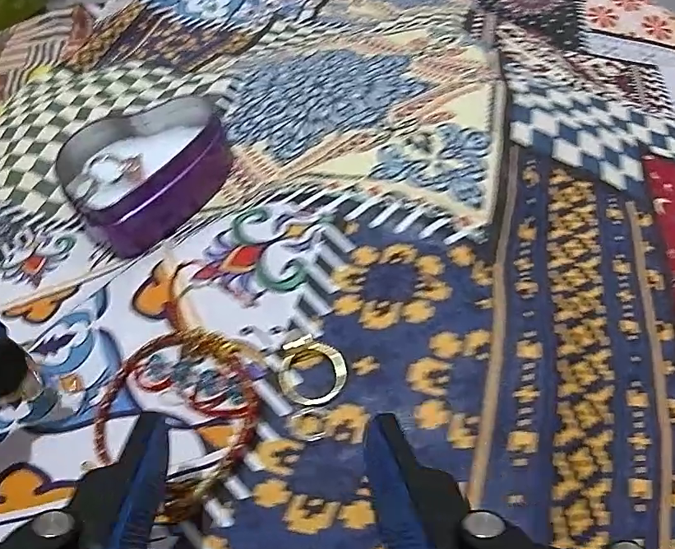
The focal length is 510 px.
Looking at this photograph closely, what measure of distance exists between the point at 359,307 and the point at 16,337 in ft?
0.535

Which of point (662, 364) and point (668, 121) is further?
point (668, 121)

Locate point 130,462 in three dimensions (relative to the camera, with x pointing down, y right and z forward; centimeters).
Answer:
(3.7, -4.0, 8.9)

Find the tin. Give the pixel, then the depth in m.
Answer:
(163,203), 0.241 m

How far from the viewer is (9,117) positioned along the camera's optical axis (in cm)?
33.9

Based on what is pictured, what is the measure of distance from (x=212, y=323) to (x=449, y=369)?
8.2 centimetres

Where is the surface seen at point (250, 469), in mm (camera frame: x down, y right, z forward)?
(55, -24, 134)

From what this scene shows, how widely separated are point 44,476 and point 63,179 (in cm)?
18.8

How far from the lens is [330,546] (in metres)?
0.113

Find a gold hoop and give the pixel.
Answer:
[315, 376]

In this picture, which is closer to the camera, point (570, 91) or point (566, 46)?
point (570, 91)

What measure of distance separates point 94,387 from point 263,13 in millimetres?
475

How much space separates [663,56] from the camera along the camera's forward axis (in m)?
0.481

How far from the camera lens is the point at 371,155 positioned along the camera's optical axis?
23.2 cm

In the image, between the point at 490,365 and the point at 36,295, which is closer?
the point at 490,365

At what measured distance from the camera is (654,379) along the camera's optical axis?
16.3cm

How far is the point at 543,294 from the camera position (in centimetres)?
18.7

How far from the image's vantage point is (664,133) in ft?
0.918

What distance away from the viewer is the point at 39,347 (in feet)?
0.562

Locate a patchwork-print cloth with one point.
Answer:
(566, 294)
